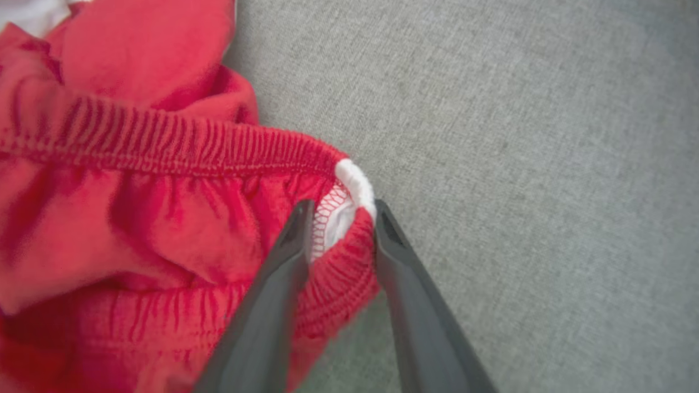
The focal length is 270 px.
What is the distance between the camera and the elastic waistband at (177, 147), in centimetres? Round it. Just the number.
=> 10
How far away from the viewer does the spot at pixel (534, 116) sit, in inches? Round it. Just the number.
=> 4
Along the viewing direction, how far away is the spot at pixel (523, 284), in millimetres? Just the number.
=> 93
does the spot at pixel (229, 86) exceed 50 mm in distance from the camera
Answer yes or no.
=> Yes.
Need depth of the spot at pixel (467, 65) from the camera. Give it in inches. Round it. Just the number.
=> 4
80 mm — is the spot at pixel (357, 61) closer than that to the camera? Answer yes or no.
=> No.
